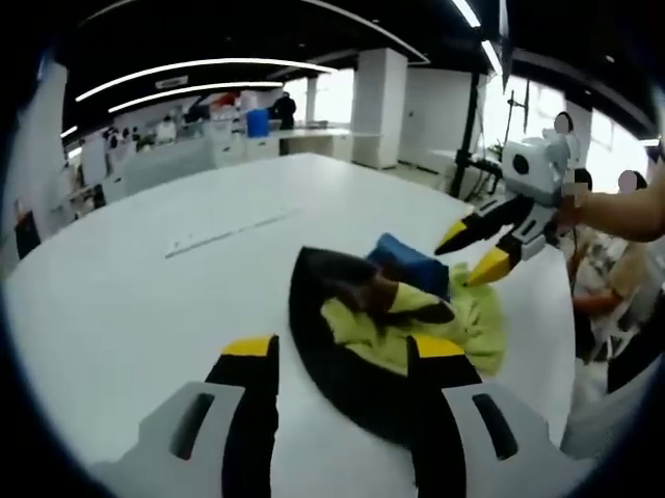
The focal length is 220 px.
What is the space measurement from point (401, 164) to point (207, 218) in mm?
4776

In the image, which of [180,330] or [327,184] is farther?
[327,184]

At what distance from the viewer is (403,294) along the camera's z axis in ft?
0.499

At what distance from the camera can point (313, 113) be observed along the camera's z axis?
5018 mm

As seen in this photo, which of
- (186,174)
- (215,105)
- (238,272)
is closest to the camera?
(238,272)

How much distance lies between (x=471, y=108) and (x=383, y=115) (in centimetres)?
336.0

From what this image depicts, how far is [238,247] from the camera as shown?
0.328 metres

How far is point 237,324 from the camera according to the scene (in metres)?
0.209

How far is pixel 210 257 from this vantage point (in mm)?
298

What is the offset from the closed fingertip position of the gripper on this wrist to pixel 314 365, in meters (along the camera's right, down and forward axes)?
(-0.021, 0.054, 0.046)

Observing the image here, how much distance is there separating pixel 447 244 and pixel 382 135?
4007 mm

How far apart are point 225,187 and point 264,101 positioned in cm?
573.0

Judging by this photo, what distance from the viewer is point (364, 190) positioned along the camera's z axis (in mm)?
590

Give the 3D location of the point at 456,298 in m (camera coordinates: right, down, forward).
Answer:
(0.134, 0.062, 0.227)

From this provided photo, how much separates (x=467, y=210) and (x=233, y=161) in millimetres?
2157

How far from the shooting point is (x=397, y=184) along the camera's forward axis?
0.677 metres

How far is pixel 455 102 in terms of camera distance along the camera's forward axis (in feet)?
10.420

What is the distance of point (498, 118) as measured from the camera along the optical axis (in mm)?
2729

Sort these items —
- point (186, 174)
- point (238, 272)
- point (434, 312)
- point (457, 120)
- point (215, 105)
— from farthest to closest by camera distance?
point (215, 105) → point (457, 120) → point (186, 174) → point (238, 272) → point (434, 312)

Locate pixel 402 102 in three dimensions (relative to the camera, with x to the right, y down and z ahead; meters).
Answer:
(1.205, -2.808, 3.545)

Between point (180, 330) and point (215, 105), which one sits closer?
point (180, 330)

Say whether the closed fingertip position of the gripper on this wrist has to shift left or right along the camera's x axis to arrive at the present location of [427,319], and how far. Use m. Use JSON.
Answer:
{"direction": "right", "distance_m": 0.070}

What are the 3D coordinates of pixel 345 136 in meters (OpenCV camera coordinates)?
(0.060, -1.521, 2.819)

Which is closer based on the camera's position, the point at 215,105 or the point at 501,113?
the point at 501,113

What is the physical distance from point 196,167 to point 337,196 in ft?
2.512

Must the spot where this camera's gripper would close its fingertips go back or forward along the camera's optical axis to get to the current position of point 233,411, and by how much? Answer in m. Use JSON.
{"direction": "back", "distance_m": 0.076}

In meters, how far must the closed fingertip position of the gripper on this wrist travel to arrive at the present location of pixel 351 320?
0.076
